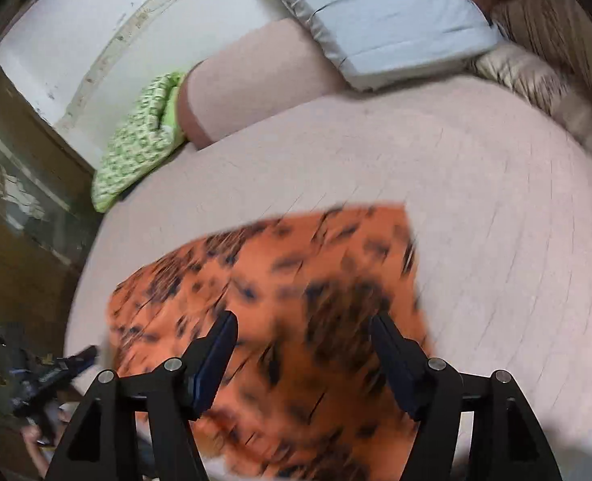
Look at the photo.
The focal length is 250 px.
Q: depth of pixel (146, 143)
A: about 593 mm
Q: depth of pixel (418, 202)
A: about 246 mm
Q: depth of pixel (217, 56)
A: about 510 mm
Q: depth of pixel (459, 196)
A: about 225 mm
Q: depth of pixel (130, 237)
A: about 536 mm
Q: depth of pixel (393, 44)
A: about 302 mm
